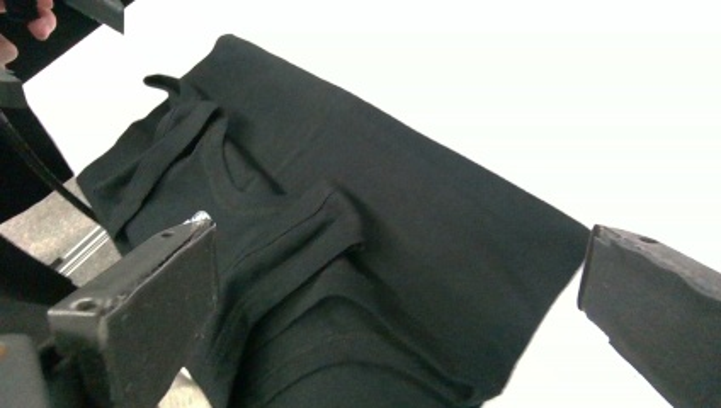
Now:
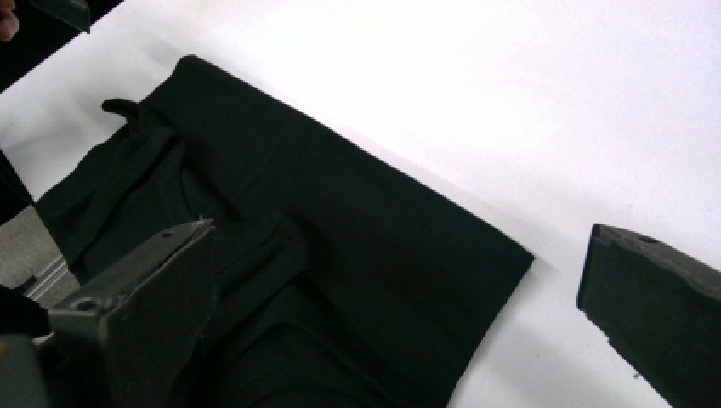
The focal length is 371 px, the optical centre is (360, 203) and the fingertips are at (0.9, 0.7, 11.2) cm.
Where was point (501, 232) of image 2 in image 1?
[562, 212]
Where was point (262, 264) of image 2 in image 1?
[311, 236]
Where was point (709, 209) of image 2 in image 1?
out of view
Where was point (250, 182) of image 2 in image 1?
[293, 157]
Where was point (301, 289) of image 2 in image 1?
[352, 263]
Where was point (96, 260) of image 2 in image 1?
[139, 231]
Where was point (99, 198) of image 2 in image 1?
[142, 170]
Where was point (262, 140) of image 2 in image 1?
[305, 116]
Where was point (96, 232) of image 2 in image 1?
[139, 203]
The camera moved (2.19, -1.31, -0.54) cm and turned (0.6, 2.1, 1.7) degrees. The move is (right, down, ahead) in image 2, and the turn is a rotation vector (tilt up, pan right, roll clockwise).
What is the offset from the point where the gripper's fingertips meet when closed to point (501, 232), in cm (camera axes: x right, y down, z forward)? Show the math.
Match in image 1: (562, 212)
Lens distortion: small
Corrected for the turn = (562, 212) rotated by (-0.6, -2.1, -1.7) degrees = (545, 210)
Shift in x = 545 - 501 = 44 px
Pixels from centre = 545 - 360 = 185 px
Depth = (focal length * move right - pixels from centre * move ahead) / shift = (371 * 2.19 - 185 * (-0.54)) / 44 = (812.49 - (-99.9)) / 44 = 912.39 / 44 = 20.7 cm
Right of the camera = (x - centre x) * depth / focal length = (501 - 360) * 20.7 / 371 = 7.9 cm
Down from the camera = (y - centre y) * depth / focal length = (232 - 203) * 20.7 / 371 = 1.6 cm
From the fingertips = (right, down, depth) - fingertips = (7.9, 1.6, 20.7) - (0.9, 0.7, 11.2) = (7.0, 0.9, 9.5) cm
Would closing now pinch that exact spot? no
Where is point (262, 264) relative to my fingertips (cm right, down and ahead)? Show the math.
Match in image 1: (311, 236)
Lens distortion: small
Corrected for the turn = (311, 236) rotated by (-0.6, -2.1, -1.7) degrees = (298, 242)
Shift in x = 298 - 262 = 36 px
Pixels from centre = 298 - 360 = -62 px
Depth = (focal length * move right - pixels from centre * move ahead) / shift = (371 * 2.19 - (-62) * (-0.54)) / 36 = (812.49 - 33.48) / 36 = 779.01 / 36 = 21.6 cm
Right of the camera = (x - centre x) * depth / focal length = (262 - 360) * 21.6 / 371 = -5.7 cm
Down from the camera = (y - centre y) * depth / focal length = (264 - 203) * 21.6 / 371 = 3.6 cm
From the fingertips = (right, down, depth) - fingertips = (-5.7, 3.6, 21.6) - (0.9, 0.7, 11.2) = (-6.6, 2.9, 10.4) cm
Would closing now pinch that exact spot? no
